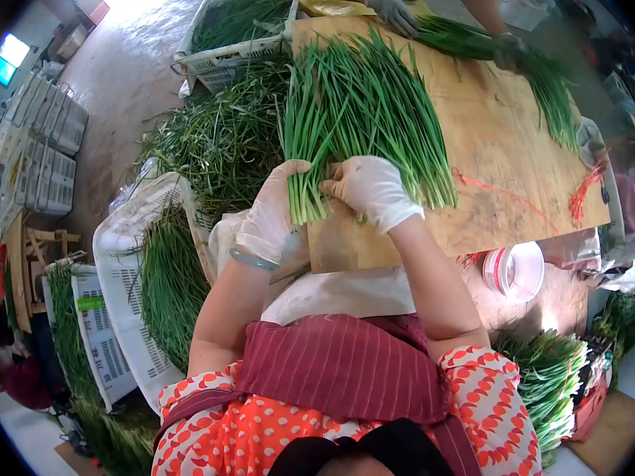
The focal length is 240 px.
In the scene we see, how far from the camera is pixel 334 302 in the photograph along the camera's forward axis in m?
0.35

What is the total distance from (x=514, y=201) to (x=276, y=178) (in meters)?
0.43

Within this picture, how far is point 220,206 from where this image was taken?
2.033 ft

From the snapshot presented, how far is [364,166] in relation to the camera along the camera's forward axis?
10.74 inches

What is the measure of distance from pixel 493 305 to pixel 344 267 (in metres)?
0.80

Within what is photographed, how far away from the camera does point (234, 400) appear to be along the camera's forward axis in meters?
0.18

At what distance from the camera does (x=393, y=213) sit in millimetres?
243

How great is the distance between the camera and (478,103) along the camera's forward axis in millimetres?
369

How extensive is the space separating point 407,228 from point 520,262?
2.894ft

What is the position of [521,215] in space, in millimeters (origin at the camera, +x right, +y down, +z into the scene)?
(388, -42, 343)

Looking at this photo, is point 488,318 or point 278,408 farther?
point 488,318

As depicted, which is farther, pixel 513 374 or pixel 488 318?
pixel 488 318

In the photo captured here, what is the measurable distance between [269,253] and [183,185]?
394 mm

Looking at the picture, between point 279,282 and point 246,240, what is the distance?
146 millimetres

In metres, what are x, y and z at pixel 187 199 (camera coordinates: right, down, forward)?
(-0.321, -0.093, 0.534)

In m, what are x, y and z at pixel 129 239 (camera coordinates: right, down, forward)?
(-0.700, 0.008, 0.711)

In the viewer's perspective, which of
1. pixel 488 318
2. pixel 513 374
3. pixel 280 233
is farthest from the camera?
pixel 488 318

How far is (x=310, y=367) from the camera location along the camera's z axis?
200mm

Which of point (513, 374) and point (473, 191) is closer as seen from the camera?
point (513, 374)

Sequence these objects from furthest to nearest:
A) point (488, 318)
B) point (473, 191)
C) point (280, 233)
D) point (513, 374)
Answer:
point (488, 318), point (473, 191), point (280, 233), point (513, 374)

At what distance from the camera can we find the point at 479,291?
0.77 metres

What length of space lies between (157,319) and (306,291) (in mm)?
623

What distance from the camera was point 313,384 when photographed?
0.612 feet
